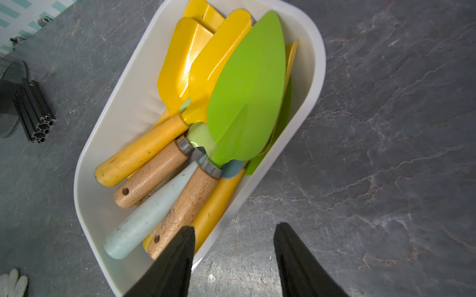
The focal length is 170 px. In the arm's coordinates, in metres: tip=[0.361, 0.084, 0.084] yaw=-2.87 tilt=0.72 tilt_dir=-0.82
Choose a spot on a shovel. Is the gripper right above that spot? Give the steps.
Shovel: pixel (245, 101)
Spot straight below the gripper: (263, 212)
Offset right in the picture ≈ -0.003 m
Offset up in the picture ≈ 0.088 m
Picture right, in the arm's axes = (cos(yaw), sin(yaw)) = (cos(-2.87), sin(-2.87)) = (-0.963, -0.268)
Picture up, in the arm's axes = (-sin(yaw), cos(yaw)) = (0.268, -0.963)
Move = offset right × picture right + offset up × picture up = -0.003 × (-0.963, -0.268) + 0.088 × (0.268, -0.963) = (0.026, -0.084) m
New position = tip + move = (0.361, 0.084) + (0.026, -0.084) = (0.387, 0.000) m
Distance to move = √(0.026² + (-0.084)²) = 0.088 m
Lined up (within 0.02 m)? 0.088 ≥ 0.02, so no
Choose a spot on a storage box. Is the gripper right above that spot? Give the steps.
Storage box: pixel (134, 107)
Spot straight below the gripper: (263, 212)
Offset right in the picture ≈ -0.134 m
Offset up in the picture ≈ 0.102 m
Picture right, in the arm's axes = (cos(yaw), sin(yaw)) = (cos(-2.87), sin(-2.87)) = (-0.963, -0.268)
Picture up, in the arm's axes = (-sin(yaw), cos(yaw)) = (0.268, -0.963)
Move = offset right × picture right + offset up × picture up = -0.134 × (-0.963, -0.268) + 0.102 × (0.268, -0.963) = (0.156, -0.062) m
New position = tip + move = (0.361, 0.084) + (0.156, -0.062) = (0.517, 0.022) m
Distance to move = √(0.156² + (-0.062)²) = 0.168 m
Lined up (within 0.02 m)? 0.168 ≥ 0.02, so no
